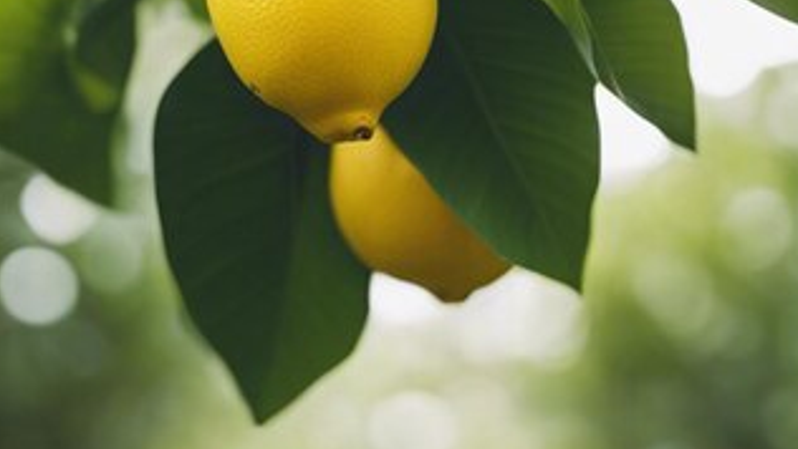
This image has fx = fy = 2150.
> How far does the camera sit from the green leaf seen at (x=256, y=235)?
715 millimetres.
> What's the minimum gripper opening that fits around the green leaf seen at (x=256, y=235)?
55 millimetres.
